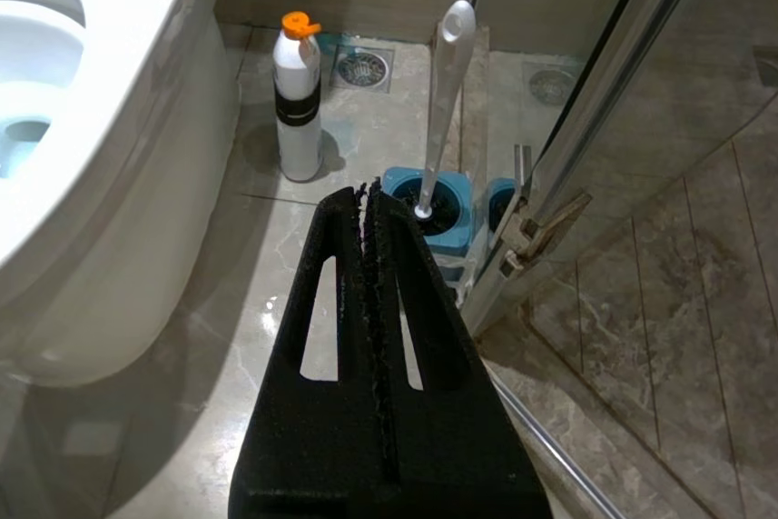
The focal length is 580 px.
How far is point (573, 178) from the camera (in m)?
0.380
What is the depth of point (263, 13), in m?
1.031
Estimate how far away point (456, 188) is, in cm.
66.4
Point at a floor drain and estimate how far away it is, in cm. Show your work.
Pixel: (361, 66)
Opposite edges: (337, 69), (387, 69)
Size in the image = 387 − 337 = 50 px
Real size ≈ 8.6 cm
Distance from the camera = focal length × real size / size in the image = 580 × 8.6 / 50 = 99.8 cm
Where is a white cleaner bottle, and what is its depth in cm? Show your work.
Pixel: (297, 48)
Opposite edges: (275, 97), (319, 96)
Size in the image = √((319 − 275)² + (97 − 96)²) = 44 px
Real size ≈ 5.6 cm
Distance from the camera = focal length × real size / size in the image = 580 × 5.6 / 44 = 73.8 cm
